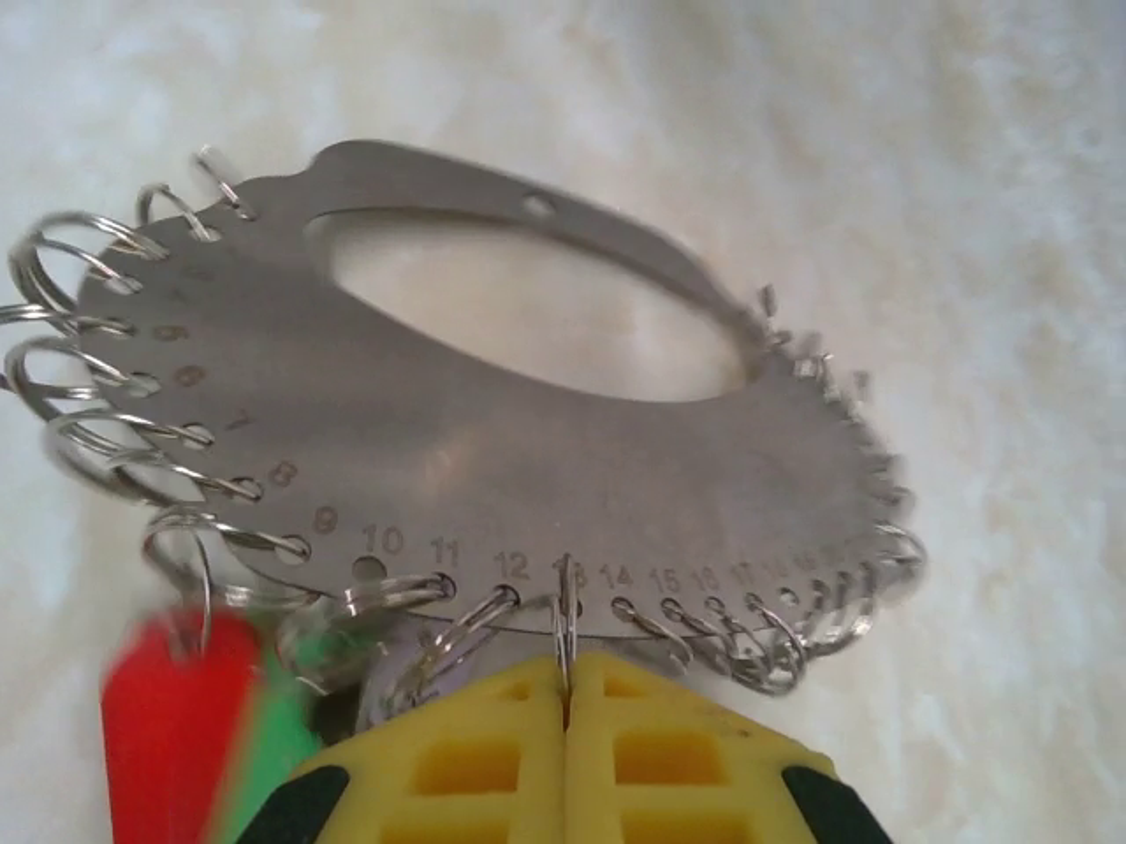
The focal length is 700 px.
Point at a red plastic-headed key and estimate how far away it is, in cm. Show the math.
Position in the image: (173, 707)
Edge pixels: (104, 728), (238, 728)
Span in the image = 238 - 104 = 134 px
Real span: about 2.0 cm
Depth = focal length * real span / span in the image = 700 * 2.0 / 134 = 10.4 cm
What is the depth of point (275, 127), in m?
0.146
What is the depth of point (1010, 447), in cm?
26.3
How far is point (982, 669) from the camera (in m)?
0.221
